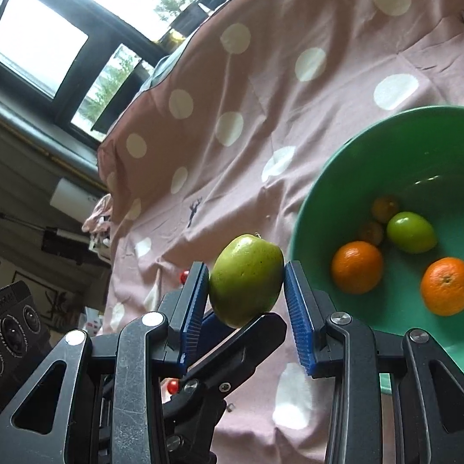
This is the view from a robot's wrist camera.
[request] Approaching the green fruit @ column 245, row 284 to sweep it apart from the big orange @ column 358, row 261: come at it from the right or left, in camera terms?
[reply] Right.
[request] In a copy of this image mirrored left-to-right, is the big orange @ column 358, row 261 to the left or right of the green fruit @ column 245, row 284?
[reply] Left.
[request] Would an on-camera flash light the big orange @ column 358, row 261 less strongly than the green fruit @ column 245, row 284?
[reply] Yes.
[request] Which side, left or right, should the arm veer to deliberately nudge the green bowl @ column 459, row 167?
[reply] Right.
